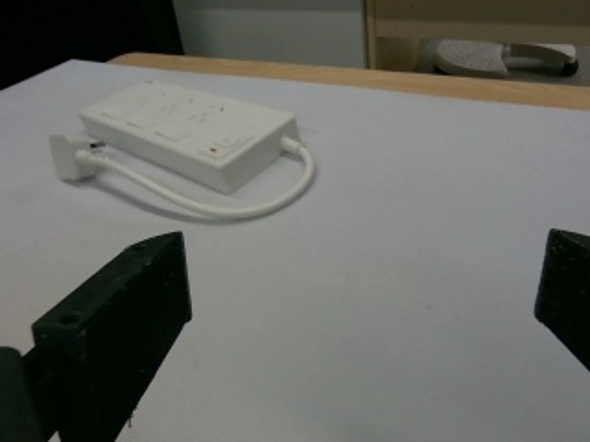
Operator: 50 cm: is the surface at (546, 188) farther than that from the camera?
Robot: no
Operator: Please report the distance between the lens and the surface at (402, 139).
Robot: approx. 32.5 cm
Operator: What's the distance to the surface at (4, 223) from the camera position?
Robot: approx. 32.2 cm
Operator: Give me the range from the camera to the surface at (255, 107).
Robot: approx. 35.1 cm
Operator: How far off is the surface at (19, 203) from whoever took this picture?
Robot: approx. 34.2 cm
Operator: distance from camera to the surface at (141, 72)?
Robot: approx. 54.9 cm
